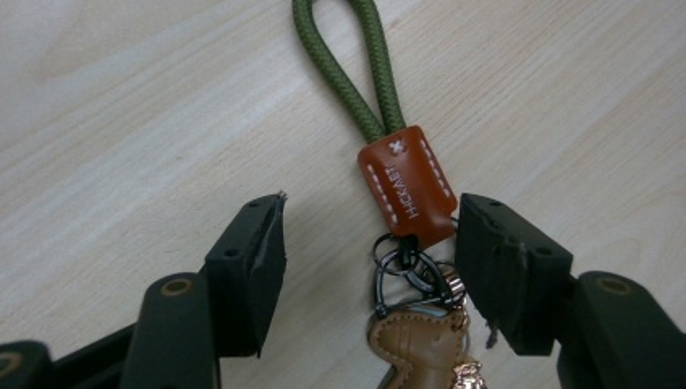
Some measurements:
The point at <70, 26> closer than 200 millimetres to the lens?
Yes.
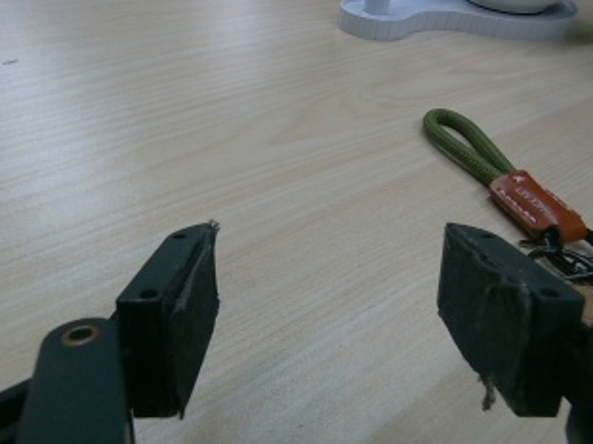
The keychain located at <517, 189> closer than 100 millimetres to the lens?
No.
